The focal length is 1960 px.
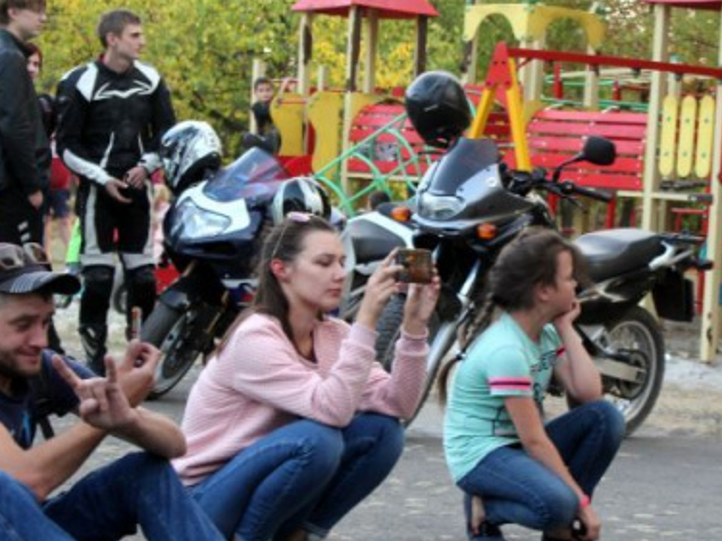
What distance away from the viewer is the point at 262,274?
19.5 feet

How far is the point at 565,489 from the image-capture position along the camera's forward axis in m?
6.64

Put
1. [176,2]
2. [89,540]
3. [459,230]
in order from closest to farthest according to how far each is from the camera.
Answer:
[89,540] < [459,230] < [176,2]

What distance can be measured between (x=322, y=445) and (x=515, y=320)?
4.51ft

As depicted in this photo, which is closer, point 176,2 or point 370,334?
point 370,334

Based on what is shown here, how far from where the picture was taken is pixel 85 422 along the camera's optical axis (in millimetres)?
4590

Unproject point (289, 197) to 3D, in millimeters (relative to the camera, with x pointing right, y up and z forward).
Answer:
(-356, 367, 9938)

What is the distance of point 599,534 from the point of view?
23.2ft

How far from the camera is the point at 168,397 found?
10.9 meters

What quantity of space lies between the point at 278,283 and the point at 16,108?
15.0ft

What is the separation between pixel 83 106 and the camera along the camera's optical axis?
1107cm

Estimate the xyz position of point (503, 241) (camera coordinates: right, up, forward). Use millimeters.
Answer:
(710, 145, 9770)

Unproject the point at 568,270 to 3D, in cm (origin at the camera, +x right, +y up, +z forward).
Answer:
(72, 0, 680)

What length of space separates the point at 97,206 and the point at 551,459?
4.88 meters

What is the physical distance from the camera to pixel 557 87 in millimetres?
20159

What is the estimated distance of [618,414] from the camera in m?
7.09

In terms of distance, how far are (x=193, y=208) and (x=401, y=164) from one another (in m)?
7.41

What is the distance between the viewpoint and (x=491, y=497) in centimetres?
680

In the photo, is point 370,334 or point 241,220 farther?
point 241,220

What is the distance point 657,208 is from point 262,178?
7.57 meters

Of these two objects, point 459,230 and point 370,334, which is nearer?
point 370,334

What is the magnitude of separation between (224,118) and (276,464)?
2863 centimetres

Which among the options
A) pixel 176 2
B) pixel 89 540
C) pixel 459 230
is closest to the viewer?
pixel 89 540
